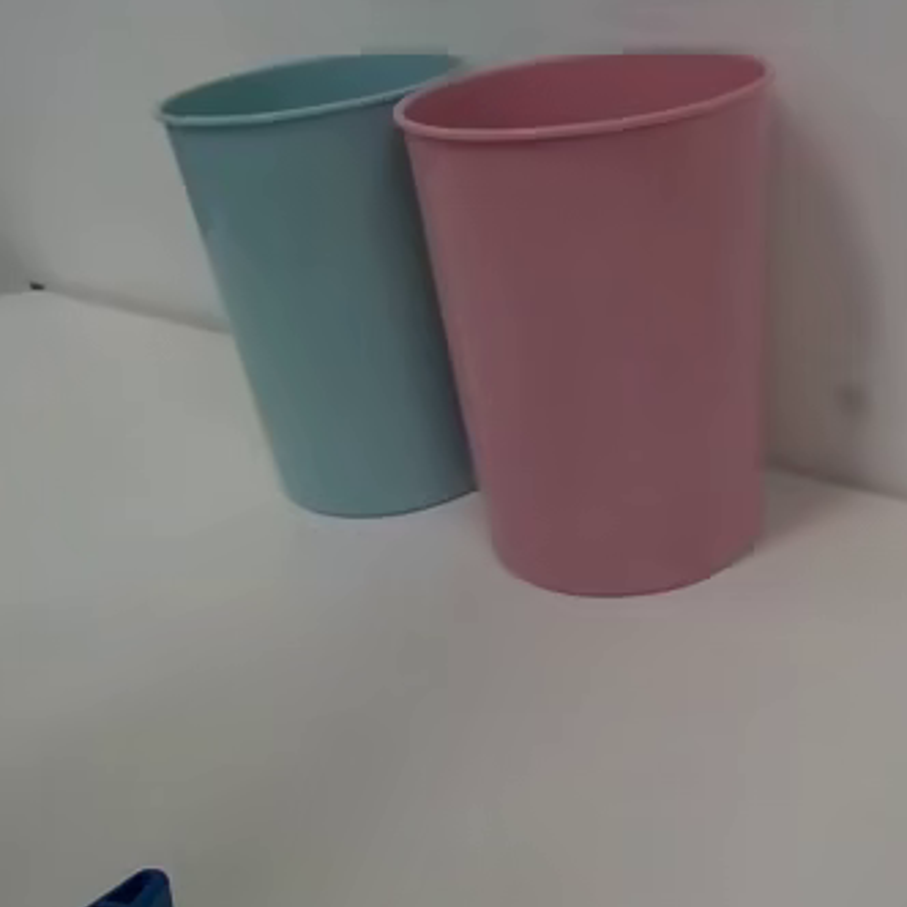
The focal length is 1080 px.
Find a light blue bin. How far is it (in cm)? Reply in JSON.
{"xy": [307, 217], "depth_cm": 51.6}
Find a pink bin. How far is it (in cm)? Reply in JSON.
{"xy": [599, 271], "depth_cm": 43.4}
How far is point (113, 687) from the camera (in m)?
0.51
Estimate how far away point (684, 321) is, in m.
0.45
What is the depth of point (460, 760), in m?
0.45
